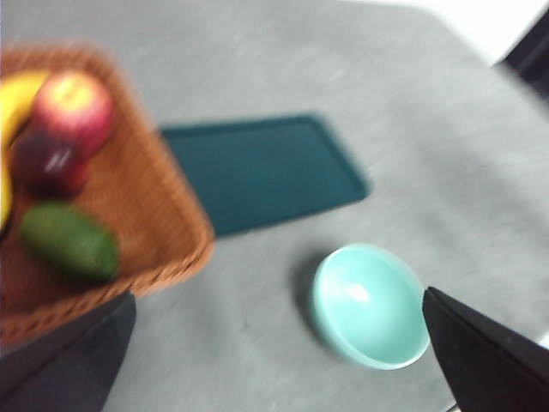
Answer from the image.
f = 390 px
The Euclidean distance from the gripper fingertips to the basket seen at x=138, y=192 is 30 cm.
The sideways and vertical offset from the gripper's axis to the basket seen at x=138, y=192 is 14 cm left and 5 cm down.
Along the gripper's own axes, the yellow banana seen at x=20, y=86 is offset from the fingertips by 25 cm left, 5 cm up and 29 cm forward.
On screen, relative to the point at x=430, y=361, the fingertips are higher.
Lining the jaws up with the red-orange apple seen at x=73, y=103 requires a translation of 19 cm left and 3 cm up.
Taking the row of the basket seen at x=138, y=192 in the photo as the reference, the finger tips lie below it.
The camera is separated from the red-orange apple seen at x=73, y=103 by 36 cm.
